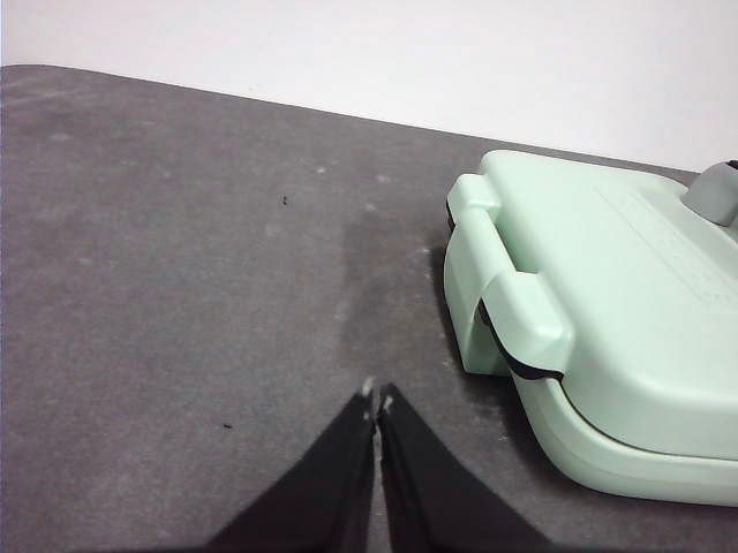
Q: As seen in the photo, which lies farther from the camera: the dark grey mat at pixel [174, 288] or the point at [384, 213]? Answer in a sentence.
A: My answer is the point at [384, 213].
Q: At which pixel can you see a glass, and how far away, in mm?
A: No glass in view, so I can't say.
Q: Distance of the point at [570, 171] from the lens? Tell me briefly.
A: Maybe 379 mm.
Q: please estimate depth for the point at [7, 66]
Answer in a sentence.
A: I'd estimate 617 mm.
